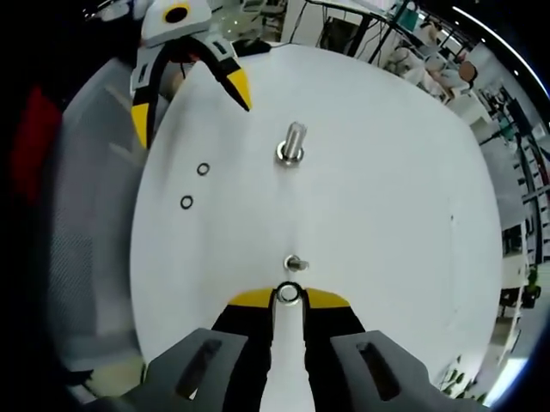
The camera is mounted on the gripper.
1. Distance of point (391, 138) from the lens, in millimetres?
289 millimetres from the camera.
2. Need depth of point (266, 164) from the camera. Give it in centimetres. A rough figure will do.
That's 24 centimetres.
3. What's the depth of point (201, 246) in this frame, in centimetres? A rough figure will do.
Around 20 centimetres.
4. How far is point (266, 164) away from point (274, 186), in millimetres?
That's roughly 34 millimetres.
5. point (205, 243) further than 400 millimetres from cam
No
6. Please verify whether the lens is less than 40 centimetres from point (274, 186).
Yes
